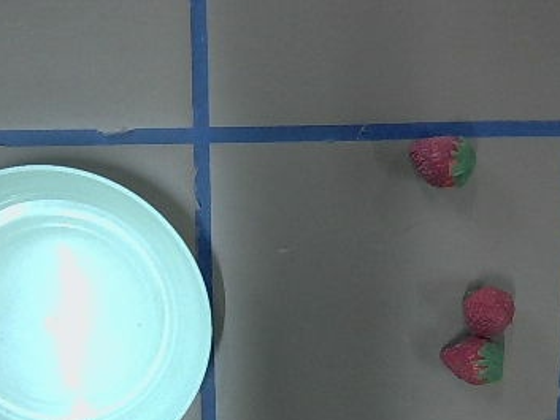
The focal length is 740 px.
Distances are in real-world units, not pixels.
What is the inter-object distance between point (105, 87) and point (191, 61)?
2.14 inches

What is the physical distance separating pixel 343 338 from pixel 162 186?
0.499 ft

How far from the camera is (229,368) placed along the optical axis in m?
0.480

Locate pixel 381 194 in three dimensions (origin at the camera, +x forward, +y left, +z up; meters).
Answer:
(0.469, -0.063, 0.010)

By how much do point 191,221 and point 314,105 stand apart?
0.343 ft

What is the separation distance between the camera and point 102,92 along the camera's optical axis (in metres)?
0.453

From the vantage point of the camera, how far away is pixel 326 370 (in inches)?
19.01

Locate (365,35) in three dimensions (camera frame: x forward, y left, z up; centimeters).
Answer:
(45.6, -5.1, 10.4)

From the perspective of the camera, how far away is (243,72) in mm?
455

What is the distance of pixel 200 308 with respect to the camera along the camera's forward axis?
0.455m

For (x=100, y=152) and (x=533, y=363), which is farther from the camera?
(x=533, y=363)

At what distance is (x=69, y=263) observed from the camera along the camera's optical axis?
460 millimetres

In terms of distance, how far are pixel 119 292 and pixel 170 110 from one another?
0.118m

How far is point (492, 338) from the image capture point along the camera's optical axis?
0.478 metres

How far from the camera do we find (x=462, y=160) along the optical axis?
436 millimetres

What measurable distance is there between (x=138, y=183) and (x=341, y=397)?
19.2 cm

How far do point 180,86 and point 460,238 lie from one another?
200 millimetres

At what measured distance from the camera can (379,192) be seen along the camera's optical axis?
0.469 meters

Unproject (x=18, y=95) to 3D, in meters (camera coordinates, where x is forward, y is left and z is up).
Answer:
(0.451, 0.158, 0.069)

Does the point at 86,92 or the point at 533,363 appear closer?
the point at 86,92
